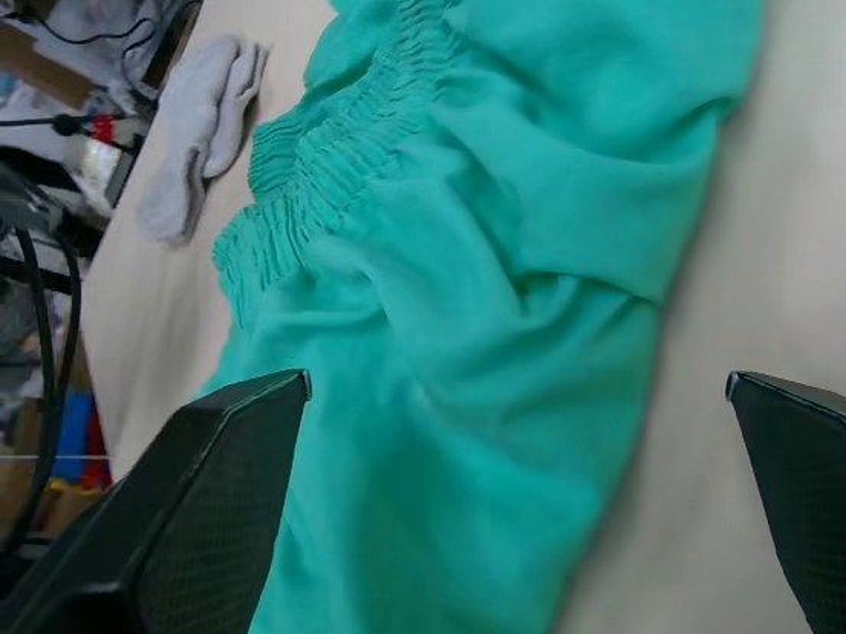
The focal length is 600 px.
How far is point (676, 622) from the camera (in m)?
0.10
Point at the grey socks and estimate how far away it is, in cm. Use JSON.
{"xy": [207, 117], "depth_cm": 43.9}
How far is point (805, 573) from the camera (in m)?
0.08
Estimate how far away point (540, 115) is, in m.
0.12
